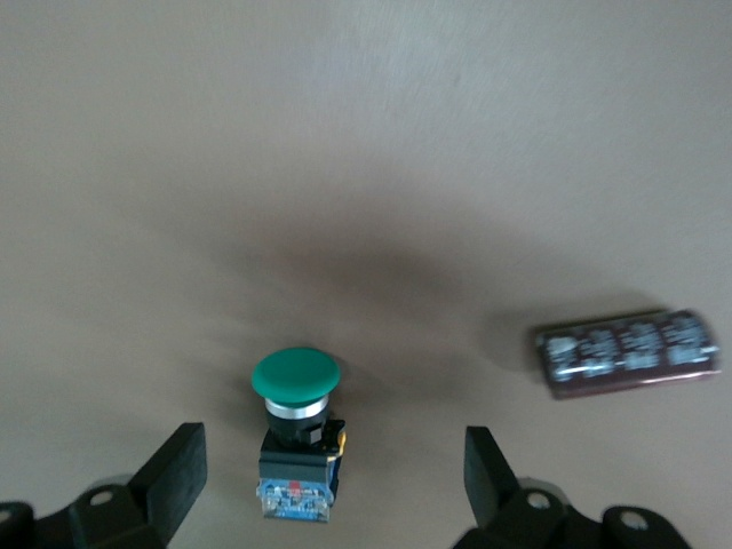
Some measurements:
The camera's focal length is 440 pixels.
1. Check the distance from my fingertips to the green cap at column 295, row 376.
roughly 4.0 cm
